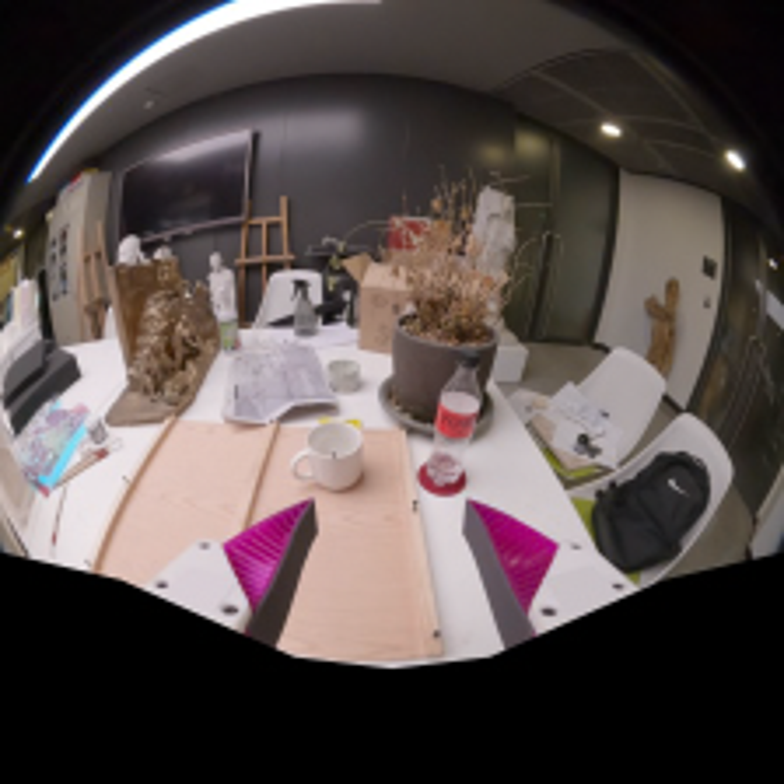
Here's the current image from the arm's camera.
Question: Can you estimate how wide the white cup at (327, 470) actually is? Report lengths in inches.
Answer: 4.1 inches

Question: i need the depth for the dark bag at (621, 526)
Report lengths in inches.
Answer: 25.4 inches

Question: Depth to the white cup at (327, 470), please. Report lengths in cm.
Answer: 44.9 centimeters

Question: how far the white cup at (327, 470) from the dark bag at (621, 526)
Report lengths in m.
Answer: 0.854 meters

